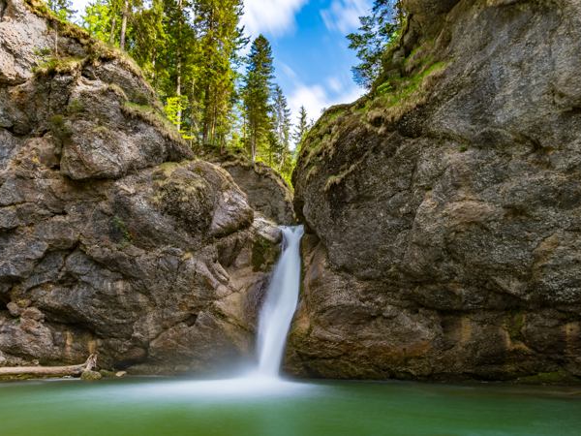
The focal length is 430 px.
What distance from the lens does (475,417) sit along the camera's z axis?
27.2ft

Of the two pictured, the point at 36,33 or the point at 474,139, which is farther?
the point at 36,33

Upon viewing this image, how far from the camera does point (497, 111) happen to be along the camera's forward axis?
10.6m

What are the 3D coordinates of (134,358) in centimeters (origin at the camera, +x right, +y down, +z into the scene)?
(-513, 462, 1369)

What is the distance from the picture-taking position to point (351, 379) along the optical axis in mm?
13102

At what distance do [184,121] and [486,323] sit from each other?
1984 cm

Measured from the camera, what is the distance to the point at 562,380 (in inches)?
460

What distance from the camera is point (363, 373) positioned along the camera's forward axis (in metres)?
13.0

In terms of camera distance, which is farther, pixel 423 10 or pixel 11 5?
pixel 11 5

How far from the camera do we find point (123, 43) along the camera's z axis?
1808 centimetres

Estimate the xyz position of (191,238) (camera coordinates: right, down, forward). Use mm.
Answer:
(-3351, 699, 14243)

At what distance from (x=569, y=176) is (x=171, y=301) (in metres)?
11.1

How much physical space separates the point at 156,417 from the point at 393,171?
331 inches

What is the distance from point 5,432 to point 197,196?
922cm

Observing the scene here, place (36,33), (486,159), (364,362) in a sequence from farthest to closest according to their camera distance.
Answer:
(36,33), (364,362), (486,159)

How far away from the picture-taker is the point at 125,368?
1374 centimetres

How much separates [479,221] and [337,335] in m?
4.92

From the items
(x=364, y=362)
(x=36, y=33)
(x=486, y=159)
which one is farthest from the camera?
(x=36, y=33)

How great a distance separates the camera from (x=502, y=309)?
1182 centimetres

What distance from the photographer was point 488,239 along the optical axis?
11056mm

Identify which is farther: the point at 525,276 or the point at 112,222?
the point at 112,222

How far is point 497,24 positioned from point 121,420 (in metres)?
11.7

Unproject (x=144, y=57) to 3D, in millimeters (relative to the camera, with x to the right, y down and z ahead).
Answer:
(-7677, -8425, 22027)
